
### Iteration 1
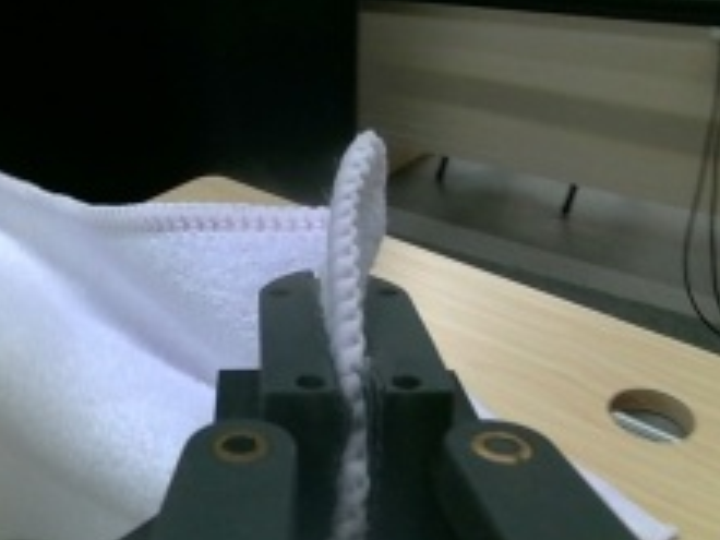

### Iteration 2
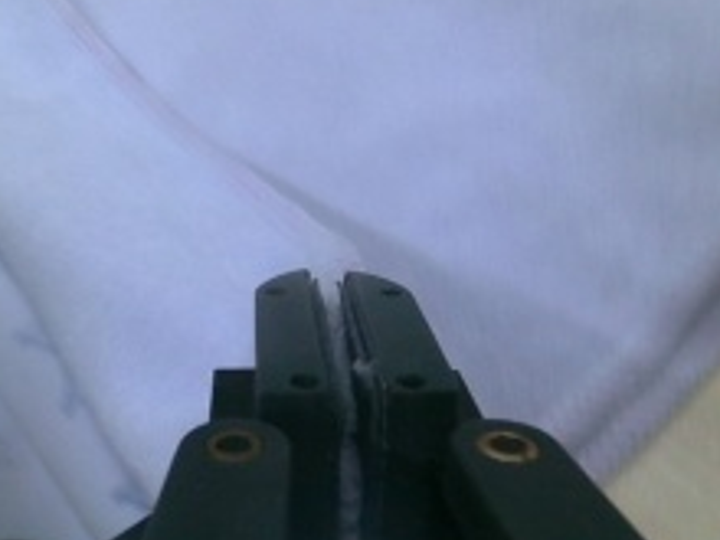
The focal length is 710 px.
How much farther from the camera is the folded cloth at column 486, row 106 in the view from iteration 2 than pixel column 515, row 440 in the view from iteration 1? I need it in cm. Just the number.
10.9
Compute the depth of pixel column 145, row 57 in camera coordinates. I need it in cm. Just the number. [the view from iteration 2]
20.6
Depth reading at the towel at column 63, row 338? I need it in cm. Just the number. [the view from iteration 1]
17.4
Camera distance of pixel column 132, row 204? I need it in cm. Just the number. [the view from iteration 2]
15.9
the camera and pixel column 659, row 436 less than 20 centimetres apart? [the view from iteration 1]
No
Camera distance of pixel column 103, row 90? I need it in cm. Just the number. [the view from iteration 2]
18.3
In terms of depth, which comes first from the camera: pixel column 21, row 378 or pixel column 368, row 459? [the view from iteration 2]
pixel column 368, row 459
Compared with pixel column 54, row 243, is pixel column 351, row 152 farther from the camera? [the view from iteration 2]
Yes
